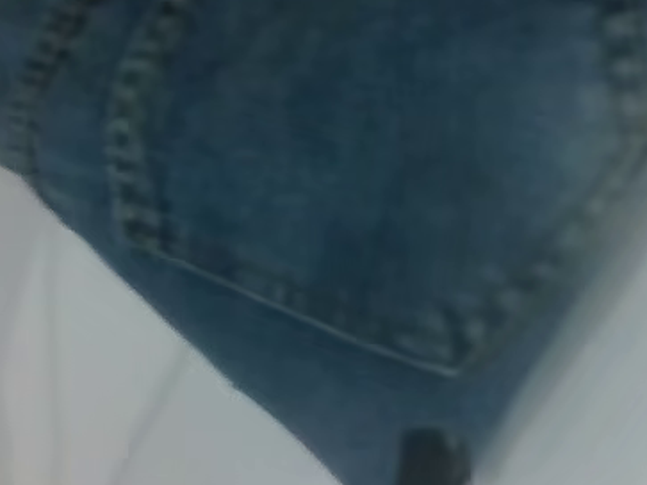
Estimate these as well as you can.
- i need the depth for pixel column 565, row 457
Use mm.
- 296 mm
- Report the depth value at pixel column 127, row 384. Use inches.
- 16.0 in
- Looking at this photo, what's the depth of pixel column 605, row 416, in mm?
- 287 mm
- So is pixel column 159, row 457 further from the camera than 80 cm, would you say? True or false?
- false
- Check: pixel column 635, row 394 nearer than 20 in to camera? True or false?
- true
